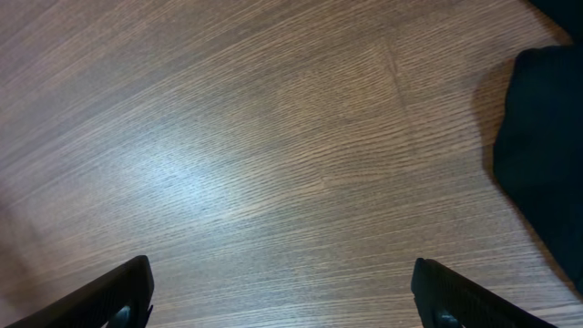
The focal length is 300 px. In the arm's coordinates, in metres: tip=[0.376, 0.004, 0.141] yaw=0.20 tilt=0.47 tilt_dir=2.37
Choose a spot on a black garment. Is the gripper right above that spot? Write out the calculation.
Black garment: at (539, 140)
Where the gripper would land: (341, 198)
Error right in the picture: about 0.128 m
Error up in the picture: about 0.047 m
Picture right, in the arm's axes = (cos(yaw), sin(yaw)) = (cos(0.20), sin(0.20)) = (0.980, 0.199)
Picture up, in the arm's axes = (-sin(yaw), cos(yaw)) = (-0.199, 0.980)
Move = error right * picture right + error up * picture up = 0.128 * (0.980, 0.199) + 0.047 * (-0.199, 0.980) = (0.116, 0.072) m
New position = tip + move = (0.376, 0.004) + (0.116, 0.072) = (0.492, 0.076) m
Distance to move = sqrt(0.116^2 + 0.072^2) = 0.137 m
Lined up (within 0.02 m)? 0.137 >= 0.02, so no
